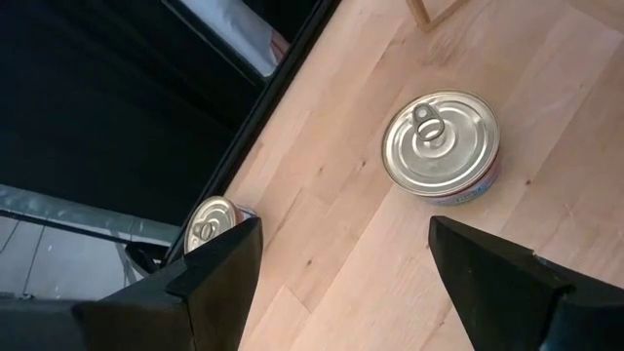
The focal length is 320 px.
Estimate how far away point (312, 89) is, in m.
0.40
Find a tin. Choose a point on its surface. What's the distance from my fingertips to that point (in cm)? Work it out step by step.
Where the fingertips would meet: at (343, 234), depth ≈ 11.0 cm
Tin: at (441, 146), depth ≈ 23.6 cm
Forward = object depth − fingertip depth = 23.6 − 11.0 = 12.6 cm
Right of the fingertips ≈ 8.5 cm
Down from the fingertips ≈ -4.3 cm
Distance = √(forward² + right² + down²) = √(12.6² + 8.5² + (-4.3)²) = 15.8 cm
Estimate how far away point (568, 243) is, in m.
0.21
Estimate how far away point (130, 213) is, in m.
1.21
